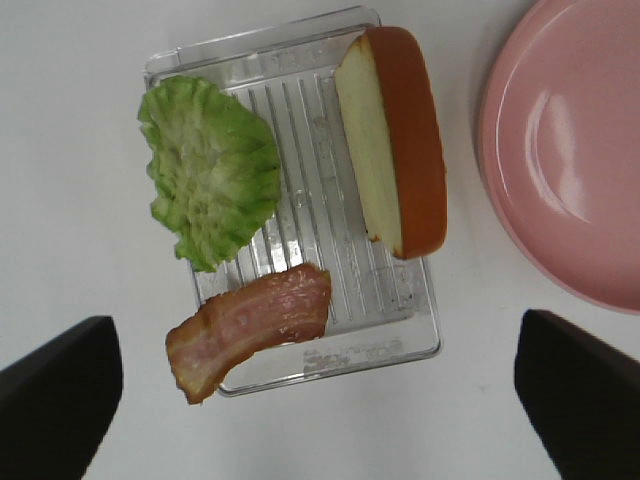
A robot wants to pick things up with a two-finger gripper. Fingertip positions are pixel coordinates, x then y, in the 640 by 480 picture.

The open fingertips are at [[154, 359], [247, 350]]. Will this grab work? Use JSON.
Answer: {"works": true}

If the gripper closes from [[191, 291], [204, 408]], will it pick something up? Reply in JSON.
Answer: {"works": true}

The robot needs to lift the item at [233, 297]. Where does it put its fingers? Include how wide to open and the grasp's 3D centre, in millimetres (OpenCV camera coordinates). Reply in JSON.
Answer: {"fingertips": [[186, 293], [213, 408]], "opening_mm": 66, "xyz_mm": [-66, 74, 275]}

